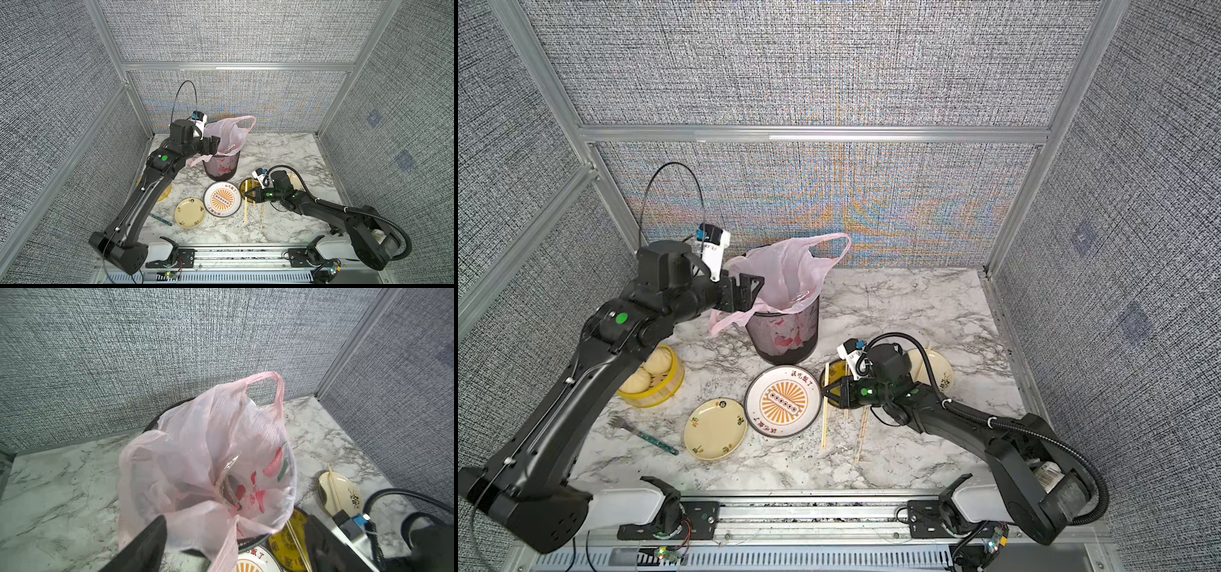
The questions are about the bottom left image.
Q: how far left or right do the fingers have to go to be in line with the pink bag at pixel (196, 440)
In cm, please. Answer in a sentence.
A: Compared with the fingertips, the pink bag at pixel (196, 440) sits off to the side by 6.7 cm to the left.
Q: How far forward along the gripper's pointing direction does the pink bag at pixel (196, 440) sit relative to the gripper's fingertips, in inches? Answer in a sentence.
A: For the fingertips to be even with the pink bag at pixel (196, 440), the arm must advance 7.7 in.
